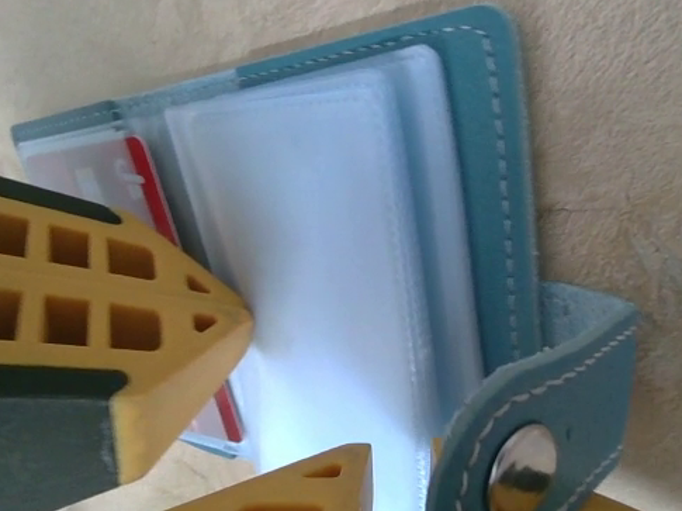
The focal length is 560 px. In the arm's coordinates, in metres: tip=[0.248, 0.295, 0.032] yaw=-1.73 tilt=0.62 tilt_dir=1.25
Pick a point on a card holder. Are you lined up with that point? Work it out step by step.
Card holder: at (529, 314)
Spot straight below the gripper: (432, 436)
Offset right in the picture ≈ 0.014 m
Offset up in the picture ≈ 0.027 m
Picture right, in the arm's axes = (cos(yaw), sin(yaw)) = (cos(-1.73), sin(-1.73)) = (-0.159, -0.987)
Picture up, in the arm's axes = (-sin(yaw), cos(yaw)) = (0.987, -0.159)
Move = offset right * picture right + offset up * picture up = 0.014 * (-0.159, -0.987) + 0.027 * (0.987, -0.159) = (0.024, -0.018) m
Target = tip + move = (0.248, 0.295) + (0.024, -0.018) = (0.272, 0.277) m
Length of the move = sqrt(0.024^2 + (-0.018)^2) = 0.030 m
Lined up (within 0.02 m)? 0.030 >= 0.02, so no
